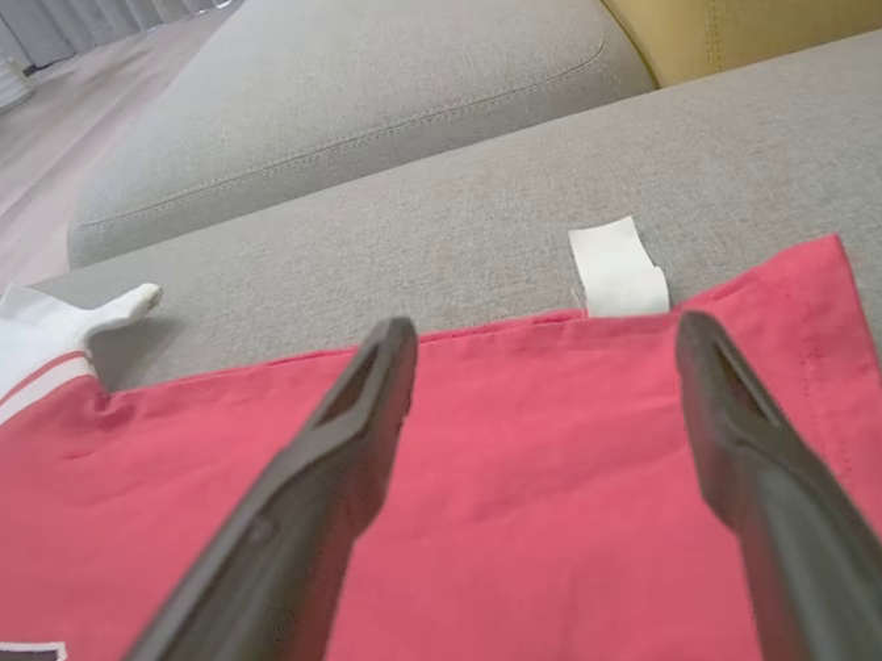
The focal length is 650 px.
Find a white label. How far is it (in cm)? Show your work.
Location: (621, 271)
Endpoints: (580, 280), (653, 262)
Apparent span = √((653 - 580)² + (280 - 262)²) = 75 px
Actual span ≈ 2.6 cm
Depth = focal length · actual span / apparent span = 650 · 2.6 / 75 = 22.5 cm
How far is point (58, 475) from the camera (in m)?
0.222
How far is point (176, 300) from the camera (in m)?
0.310
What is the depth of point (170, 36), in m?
3.139
